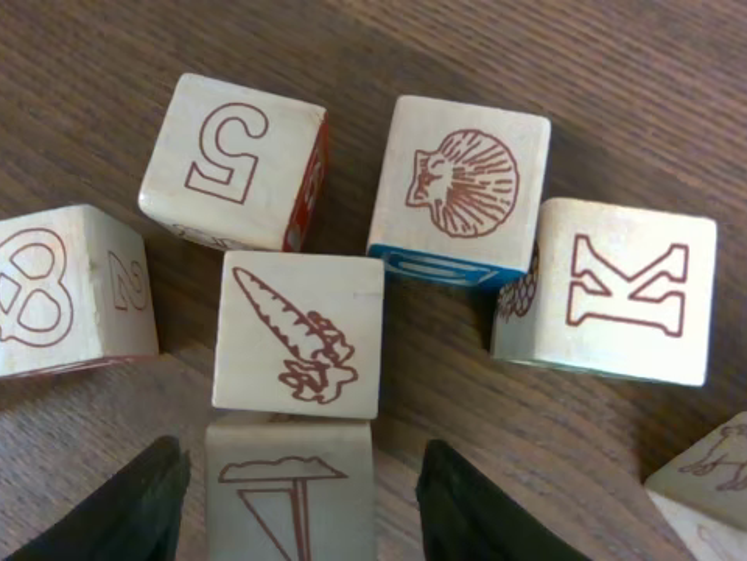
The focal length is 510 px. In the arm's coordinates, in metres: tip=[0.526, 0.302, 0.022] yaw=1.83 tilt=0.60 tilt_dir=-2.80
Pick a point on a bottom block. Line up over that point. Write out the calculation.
Bottom block: at (291, 488)
Where the gripper would land: (297, 464)
Error right in the picture ~ -0.001 m
Error up in the picture ~ -0.003 m
Picture right, in the arm's axes = (cos(yaw), sin(yaw)) = (cos(1.83), sin(1.83)) = (-0.256, 0.967)
Picture up, in the arm's axes = (-sin(yaw), cos(yaw)) = (-0.967, -0.256)
Move = error right * picture right + error up * picture up = -0.001 * (-0.256, 0.967) + (-0.003) * (-0.967, -0.256) = (0.003, 0.000) m
Goal = tip + move = (0.526, 0.302) + (0.003, 0.000) = (0.529, 0.302) m
Distance to move = sqrt(0.003**2 + 0.000**2) = 0.003 m
Lined up to begin with (within 0.02 m)? 0.003 < 0.02, so yes
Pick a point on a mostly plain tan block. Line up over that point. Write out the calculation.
Mostly plain tan block: at (56, 314)
Where the gripper would land: (297, 464)
Error right in the picture ~ -0.046 m
Error up in the picture ~ 0.028 m
Picture right, in the arm's axes = (cos(yaw), sin(yaw)) = (cos(1.83), sin(1.83)) = (-0.256, 0.967)
Picture up, in the arm's axes = (-sin(yaw), cos(yaw)) = (-0.967, -0.256)
Move = error right * picture right + error up * picture up = -0.046 * (-0.256, 0.967) + 0.028 * (-0.967, -0.256) = (-0.015, -0.052) m
Goal = tip + move = (0.526, 0.302) + (-0.015, -0.052) = (0.511, 0.250) m
Distance to move = sqrt((-0.015)**2 + (-0.052)**2) = 0.054 m
Lined up to begin with (within 0.02 m)? 0.054 >= 0.02, so no
